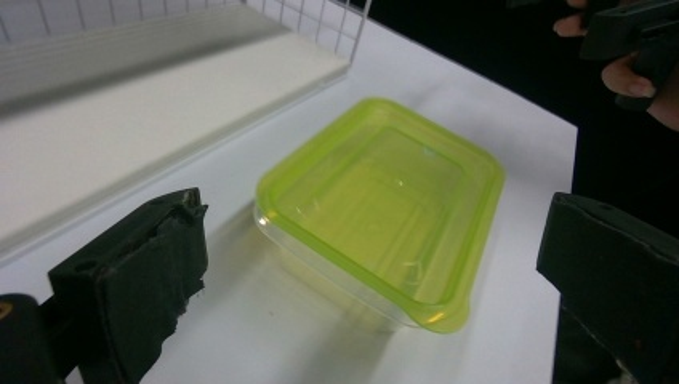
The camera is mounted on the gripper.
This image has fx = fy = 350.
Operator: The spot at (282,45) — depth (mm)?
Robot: That's 350mm.
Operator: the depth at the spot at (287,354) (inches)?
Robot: I'd estimate 6.6in.
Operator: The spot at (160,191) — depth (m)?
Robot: I'd estimate 0.210m.
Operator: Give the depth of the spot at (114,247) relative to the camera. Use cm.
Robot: 6.2cm, roughly.
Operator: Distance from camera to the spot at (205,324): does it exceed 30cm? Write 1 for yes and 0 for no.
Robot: 0
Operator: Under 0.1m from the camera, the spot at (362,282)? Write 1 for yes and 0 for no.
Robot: 0
